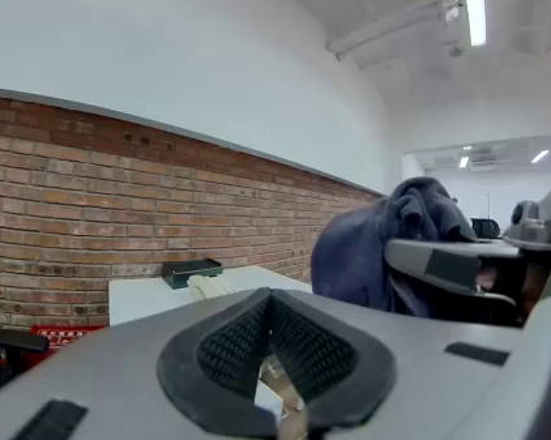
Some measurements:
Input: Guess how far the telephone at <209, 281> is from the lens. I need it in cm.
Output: 72 cm, roughly.
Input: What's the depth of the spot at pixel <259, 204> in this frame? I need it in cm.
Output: The spot at pixel <259, 204> sits about 124 cm away.
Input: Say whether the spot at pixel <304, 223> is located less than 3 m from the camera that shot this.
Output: yes
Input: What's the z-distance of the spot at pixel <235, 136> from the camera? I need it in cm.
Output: Roughly 92 cm.
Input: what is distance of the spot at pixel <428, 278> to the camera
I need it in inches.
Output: Roughly 5 in from the viewpoint.
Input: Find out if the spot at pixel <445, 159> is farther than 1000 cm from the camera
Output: no
